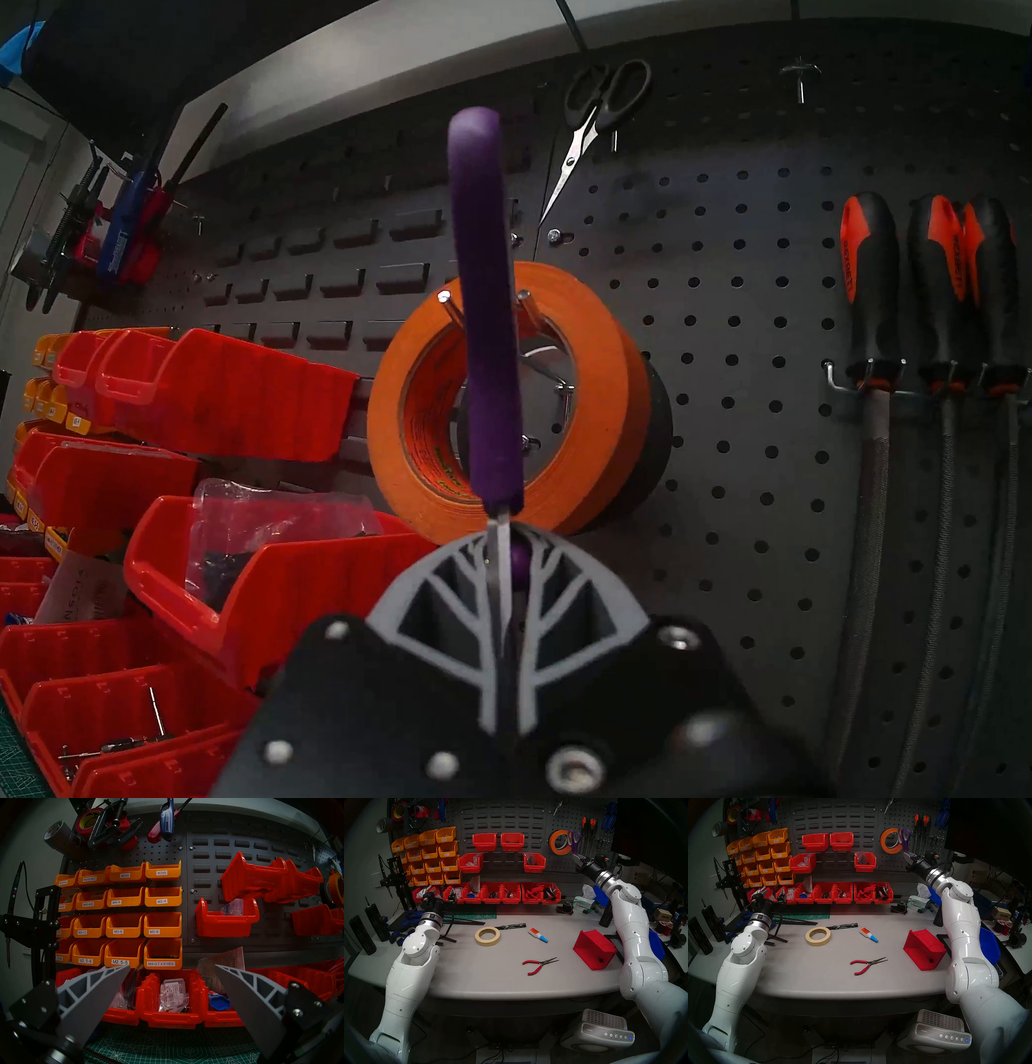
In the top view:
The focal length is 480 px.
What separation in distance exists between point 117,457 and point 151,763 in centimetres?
27.7

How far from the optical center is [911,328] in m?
0.227

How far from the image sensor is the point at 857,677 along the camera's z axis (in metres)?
0.185

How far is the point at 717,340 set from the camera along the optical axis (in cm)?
27.8

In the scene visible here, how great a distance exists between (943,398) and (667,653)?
228mm

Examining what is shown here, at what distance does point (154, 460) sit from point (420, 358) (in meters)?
0.383

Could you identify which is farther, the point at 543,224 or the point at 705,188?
the point at 543,224

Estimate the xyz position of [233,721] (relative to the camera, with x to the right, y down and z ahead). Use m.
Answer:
(-0.201, 0.231, 0.296)

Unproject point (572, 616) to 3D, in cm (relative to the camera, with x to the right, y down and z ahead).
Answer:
(1.1, 4.1, 8.8)

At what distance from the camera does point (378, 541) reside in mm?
260

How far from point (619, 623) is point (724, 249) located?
270 mm

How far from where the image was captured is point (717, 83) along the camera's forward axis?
31.7cm

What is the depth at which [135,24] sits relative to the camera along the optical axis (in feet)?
1.762

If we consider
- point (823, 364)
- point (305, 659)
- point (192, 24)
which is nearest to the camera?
point (305, 659)

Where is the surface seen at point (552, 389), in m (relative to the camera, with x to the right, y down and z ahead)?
(0.024, -0.006, 0.304)

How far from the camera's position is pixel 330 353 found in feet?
1.386

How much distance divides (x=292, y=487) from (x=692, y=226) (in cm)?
37.5

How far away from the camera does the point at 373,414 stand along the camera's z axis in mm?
210

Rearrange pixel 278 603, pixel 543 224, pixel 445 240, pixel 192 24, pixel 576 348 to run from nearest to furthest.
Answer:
pixel 576 348, pixel 278 603, pixel 543 224, pixel 445 240, pixel 192 24

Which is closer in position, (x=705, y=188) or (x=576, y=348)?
(x=576, y=348)

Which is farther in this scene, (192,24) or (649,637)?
(192,24)

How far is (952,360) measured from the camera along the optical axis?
194 mm

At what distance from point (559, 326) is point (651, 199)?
0.195 m
